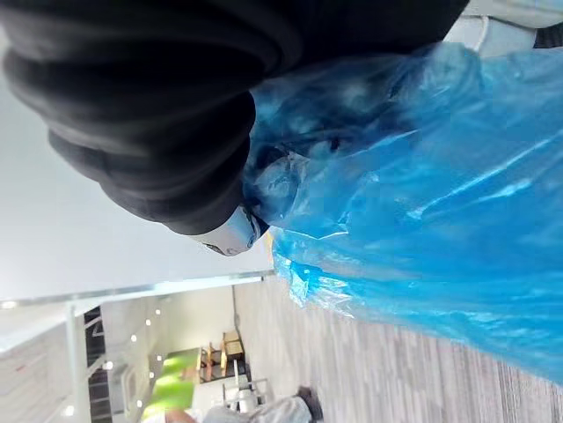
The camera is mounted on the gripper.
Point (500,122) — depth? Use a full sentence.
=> The camera sees point (500,122) at a depth of 119 mm.
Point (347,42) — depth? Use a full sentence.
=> The camera sees point (347,42) at a depth of 114 mm.
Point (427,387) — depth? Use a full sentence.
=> The camera sees point (427,387) at a depth of 907 mm.
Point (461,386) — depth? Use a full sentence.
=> The camera sees point (461,386) at a depth of 789 mm.
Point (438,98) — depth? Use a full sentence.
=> The camera sees point (438,98) at a depth of 104 mm.
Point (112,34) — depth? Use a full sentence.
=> The camera sees point (112,34) at a depth of 87 mm.
